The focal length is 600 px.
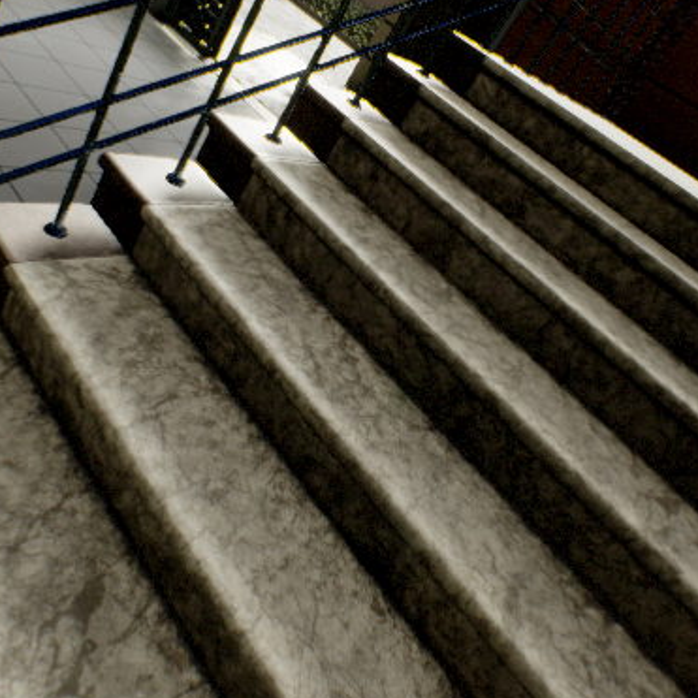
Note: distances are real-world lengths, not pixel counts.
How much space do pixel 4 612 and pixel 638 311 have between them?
1.62 meters

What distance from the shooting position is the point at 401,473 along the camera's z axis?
127 cm

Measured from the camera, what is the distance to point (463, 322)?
1.54m

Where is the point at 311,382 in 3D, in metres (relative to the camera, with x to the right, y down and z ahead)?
(-0.08, 0.06, 1.33)

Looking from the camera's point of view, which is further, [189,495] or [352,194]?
[352,194]

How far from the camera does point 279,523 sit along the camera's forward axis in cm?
125

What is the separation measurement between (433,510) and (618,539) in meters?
0.38

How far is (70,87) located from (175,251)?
3498 mm

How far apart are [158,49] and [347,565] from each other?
234 inches

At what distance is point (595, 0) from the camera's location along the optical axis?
3890 mm

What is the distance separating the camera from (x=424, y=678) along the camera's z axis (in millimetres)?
1190

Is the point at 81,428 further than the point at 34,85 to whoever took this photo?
No

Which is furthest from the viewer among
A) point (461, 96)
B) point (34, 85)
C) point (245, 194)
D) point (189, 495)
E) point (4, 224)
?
point (34, 85)

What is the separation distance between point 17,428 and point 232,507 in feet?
1.61

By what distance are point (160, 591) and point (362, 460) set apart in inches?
17.8

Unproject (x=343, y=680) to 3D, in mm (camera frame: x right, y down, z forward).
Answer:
(-11, 539, 1102)

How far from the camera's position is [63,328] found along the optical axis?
130 cm

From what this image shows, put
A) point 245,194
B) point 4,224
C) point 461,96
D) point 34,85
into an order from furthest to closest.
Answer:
point 34,85, point 461,96, point 245,194, point 4,224

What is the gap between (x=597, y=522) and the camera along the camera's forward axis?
1.31 metres

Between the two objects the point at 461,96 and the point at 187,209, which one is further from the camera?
the point at 461,96

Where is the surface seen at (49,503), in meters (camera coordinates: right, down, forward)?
(-0.58, 0.29, 1.22)

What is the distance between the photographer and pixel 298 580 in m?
1.19

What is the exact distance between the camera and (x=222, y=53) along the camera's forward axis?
673cm
